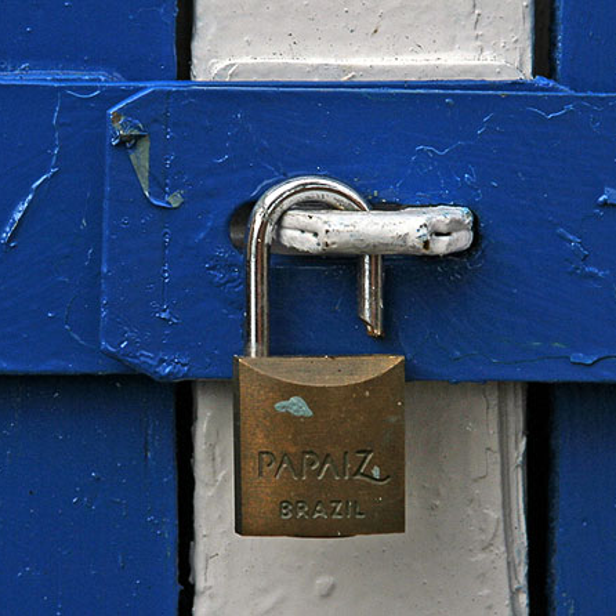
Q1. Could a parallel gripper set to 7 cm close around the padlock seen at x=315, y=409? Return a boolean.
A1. true

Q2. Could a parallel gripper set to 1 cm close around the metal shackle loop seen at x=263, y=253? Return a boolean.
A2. false

